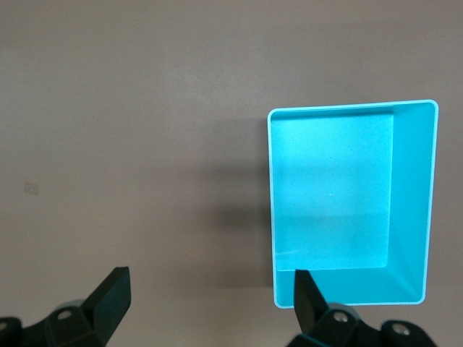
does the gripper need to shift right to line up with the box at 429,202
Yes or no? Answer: Yes.
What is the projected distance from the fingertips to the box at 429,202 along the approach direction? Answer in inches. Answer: 10.0 inches from the fingertips.
